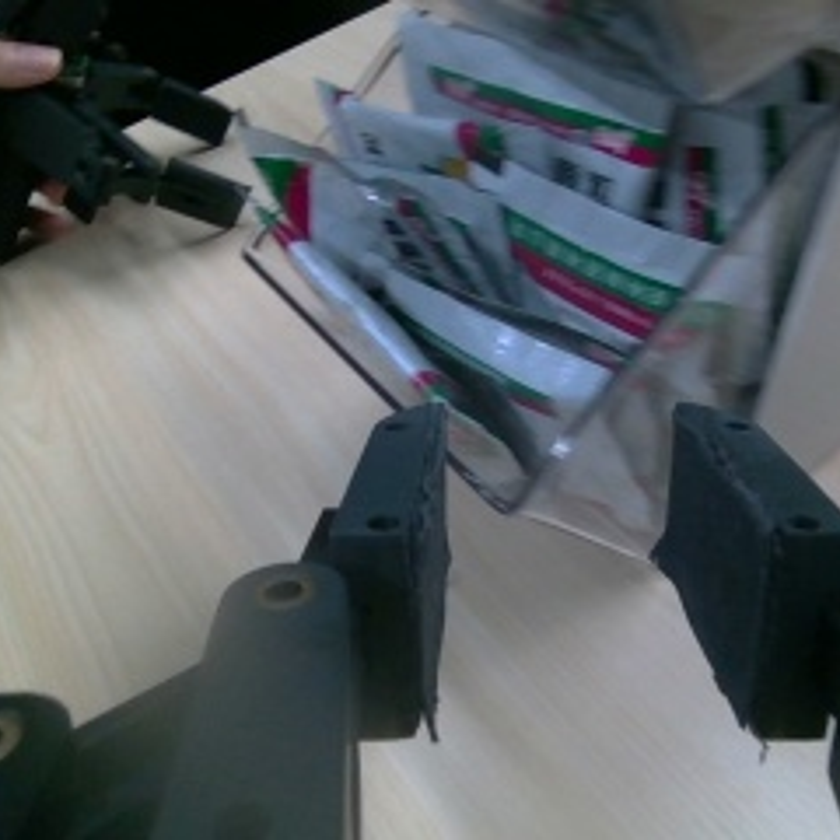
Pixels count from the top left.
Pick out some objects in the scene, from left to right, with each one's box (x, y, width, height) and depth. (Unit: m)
1. white sachet packet: [315, 80, 189, 98]; 0.195 m
2. white sachet packet: [360, 256, 252, 196]; 0.152 m
3. white sachet packet: [399, 14, 277, 203]; 0.153 m
4. white sachet packet: [490, 164, 224, 190]; 0.159 m

